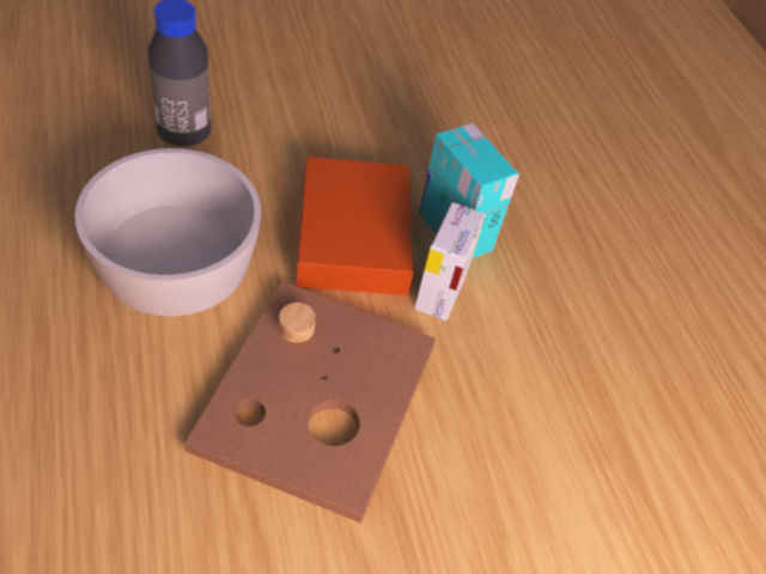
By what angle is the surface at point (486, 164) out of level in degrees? 0 degrees
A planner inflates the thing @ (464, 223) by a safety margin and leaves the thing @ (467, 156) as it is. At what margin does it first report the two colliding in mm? 10 millimetres
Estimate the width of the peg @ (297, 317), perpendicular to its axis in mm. 25 millimetres
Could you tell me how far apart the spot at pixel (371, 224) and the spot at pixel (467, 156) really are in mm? 88 millimetres
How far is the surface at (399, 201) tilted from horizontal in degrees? 0 degrees
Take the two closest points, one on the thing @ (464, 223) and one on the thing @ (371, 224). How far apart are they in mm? 9 millimetres
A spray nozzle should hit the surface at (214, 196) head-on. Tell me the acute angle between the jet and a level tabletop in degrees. 11 degrees
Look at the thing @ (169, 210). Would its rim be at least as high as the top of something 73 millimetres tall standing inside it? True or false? False
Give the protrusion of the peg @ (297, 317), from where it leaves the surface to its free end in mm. 12 millimetres
